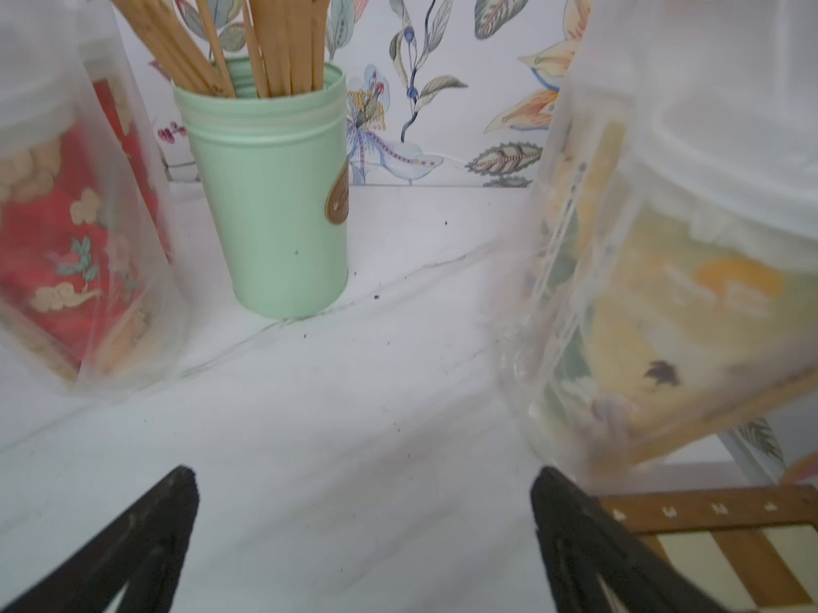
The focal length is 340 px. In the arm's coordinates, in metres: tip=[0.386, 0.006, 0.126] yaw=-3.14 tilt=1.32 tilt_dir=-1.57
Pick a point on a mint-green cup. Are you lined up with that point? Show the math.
Mint-green cup: at (269, 147)
Where the gripper would land if lowered straight down: (358, 586)
Gap right in the picture ≈ -0.053 m
Gap up in the picture ≈ 0.149 m
Picture right, in the arm's axes = (cos(yaw), sin(yaw)) = (cos(-3.14), sin(-3.14)) = (-1.000, -0.002)
Picture up, in the arm's axes = (-sin(yaw), cos(yaw)) = (0.002, -1.000)
Move = gap right × picture right + gap up × picture up = -0.053 × (-1.000, -0.002) + 0.149 × (0.002, -1.000) = (0.053, -0.149) m
Target = tip + move = (0.386, 0.006) + (0.053, -0.149) = (0.439, -0.143) m
Length of the move = √(0.053² + (-0.149)²) = 0.158 m
Lined up (within 0.02 m)? 0.158 ≥ 0.02, so no
